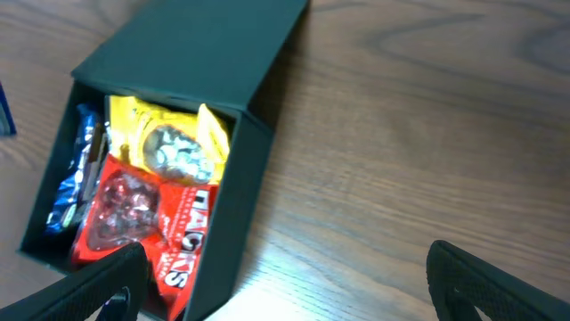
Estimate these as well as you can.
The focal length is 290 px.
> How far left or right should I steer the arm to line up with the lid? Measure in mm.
92mm left
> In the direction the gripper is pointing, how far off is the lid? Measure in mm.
235mm
